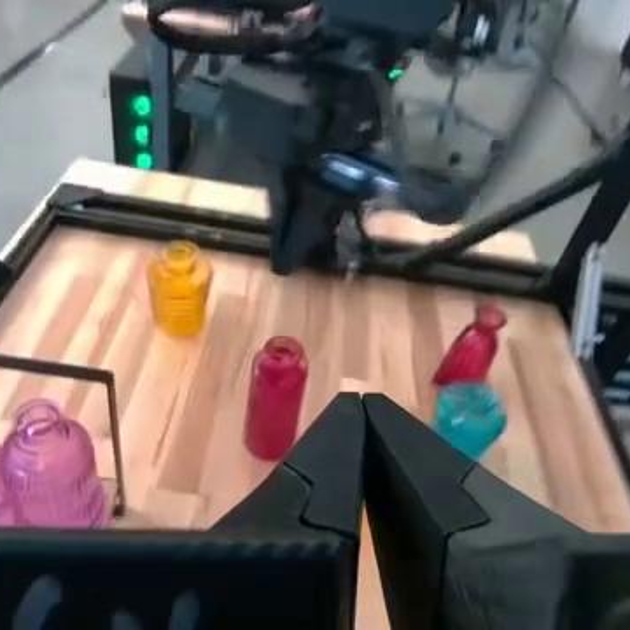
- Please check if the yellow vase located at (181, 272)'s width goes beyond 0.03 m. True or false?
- true
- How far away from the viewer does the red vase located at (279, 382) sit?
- around 0.495 m
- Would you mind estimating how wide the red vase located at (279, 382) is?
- around 0.048 m
